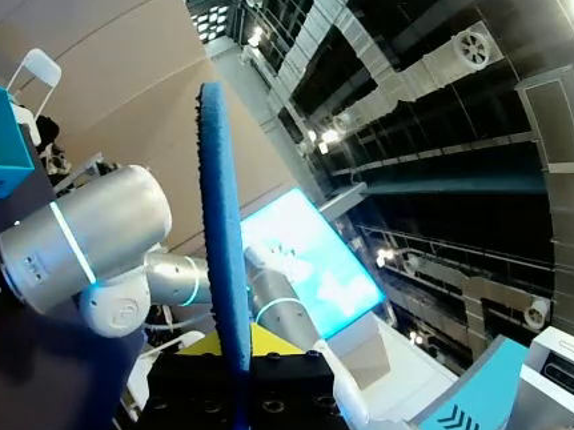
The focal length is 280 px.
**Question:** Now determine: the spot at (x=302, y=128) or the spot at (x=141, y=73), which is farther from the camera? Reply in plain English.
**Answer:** Of the pair the spot at (x=302, y=128) and the spot at (x=141, y=73), the one farther out is the spot at (x=302, y=128).

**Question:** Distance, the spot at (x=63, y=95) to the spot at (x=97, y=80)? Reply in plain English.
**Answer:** The real-world distance between the spot at (x=63, y=95) and the spot at (x=97, y=80) is approximately 36 cm.

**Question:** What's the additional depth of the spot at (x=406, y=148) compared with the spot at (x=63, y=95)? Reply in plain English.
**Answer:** Depth-wise, the spot at (x=406, y=148) exceeds the spot at (x=63, y=95) by 464 cm.

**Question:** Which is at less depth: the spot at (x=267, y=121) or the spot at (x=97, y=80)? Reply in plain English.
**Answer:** Weighing the spot at (x=267, y=121) against the spot at (x=97, y=80) for camera distance, the nearer is the spot at (x=97, y=80).

